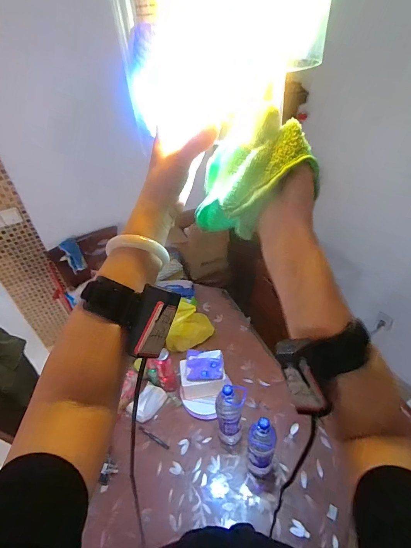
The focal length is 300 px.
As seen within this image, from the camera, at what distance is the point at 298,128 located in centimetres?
30.5

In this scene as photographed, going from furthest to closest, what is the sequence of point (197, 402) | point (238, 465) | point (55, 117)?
point (55, 117), point (197, 402), point (238, 465)

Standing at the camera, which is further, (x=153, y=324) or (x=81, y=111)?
(x=81, y=111)

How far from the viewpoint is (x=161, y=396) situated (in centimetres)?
122.2

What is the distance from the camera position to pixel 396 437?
269mm

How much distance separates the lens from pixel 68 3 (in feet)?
4.044

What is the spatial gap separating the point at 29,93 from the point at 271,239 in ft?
5.053

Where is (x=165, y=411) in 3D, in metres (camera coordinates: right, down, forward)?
(-0.155, 0.537, 1.191)

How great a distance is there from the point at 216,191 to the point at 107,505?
1085 millimetres

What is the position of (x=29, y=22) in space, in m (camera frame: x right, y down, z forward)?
(-0.702, -1.005, 1.217)

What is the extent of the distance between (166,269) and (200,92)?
5.302 ft

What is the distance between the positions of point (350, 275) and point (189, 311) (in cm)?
131.7

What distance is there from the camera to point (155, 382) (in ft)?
4.001

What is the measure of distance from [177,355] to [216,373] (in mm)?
295

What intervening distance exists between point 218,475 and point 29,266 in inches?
57.92

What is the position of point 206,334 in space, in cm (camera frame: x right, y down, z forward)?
(0.6, 27.6, 140.2)

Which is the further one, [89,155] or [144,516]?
[89,155]

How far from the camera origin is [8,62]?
1259mm

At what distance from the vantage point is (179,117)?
480 mm

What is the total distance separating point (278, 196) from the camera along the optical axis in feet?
1.004

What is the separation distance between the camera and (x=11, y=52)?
49.24 inches

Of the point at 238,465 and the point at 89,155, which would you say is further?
the point at 89,155

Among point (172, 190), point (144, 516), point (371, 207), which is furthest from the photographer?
point (371, 207)
